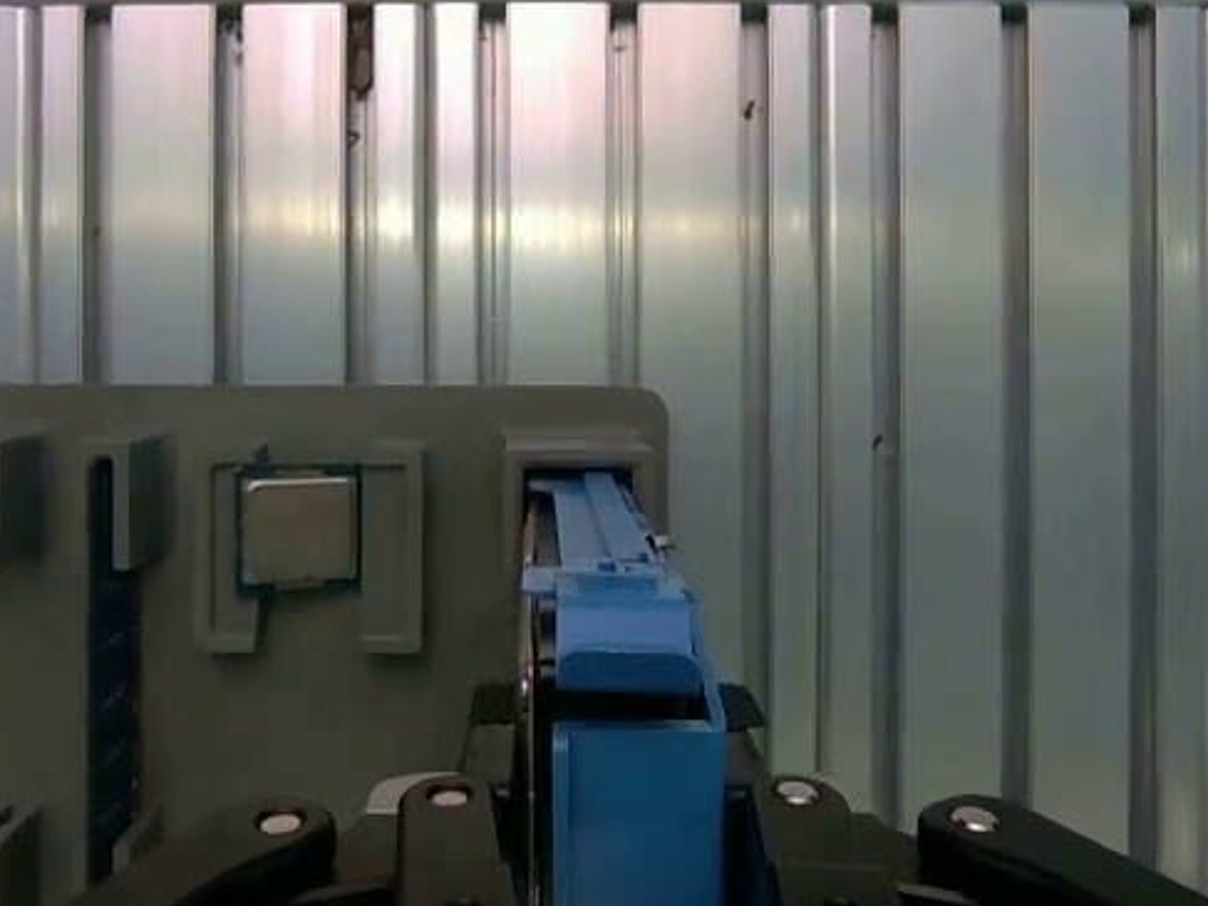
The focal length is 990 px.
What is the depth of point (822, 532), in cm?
29.9
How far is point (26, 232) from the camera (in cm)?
29.8
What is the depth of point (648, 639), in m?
0.122
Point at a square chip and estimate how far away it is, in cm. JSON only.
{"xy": [298, 527], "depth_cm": 27.9}
